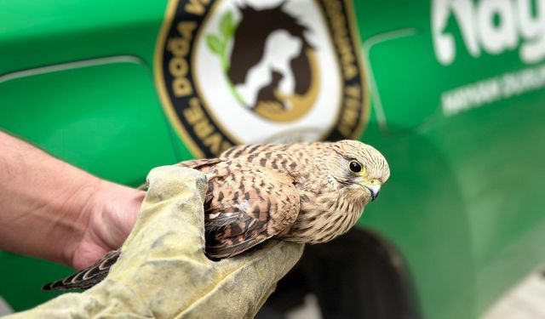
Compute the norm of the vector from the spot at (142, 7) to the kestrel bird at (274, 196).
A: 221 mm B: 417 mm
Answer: A: 221 mm
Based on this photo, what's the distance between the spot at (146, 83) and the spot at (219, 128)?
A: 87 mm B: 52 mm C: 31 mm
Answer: A: 87 mm
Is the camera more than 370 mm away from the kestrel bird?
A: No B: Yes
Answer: B: Yes
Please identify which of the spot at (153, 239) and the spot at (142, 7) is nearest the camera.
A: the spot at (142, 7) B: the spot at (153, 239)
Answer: B: the spot at (153, 239)
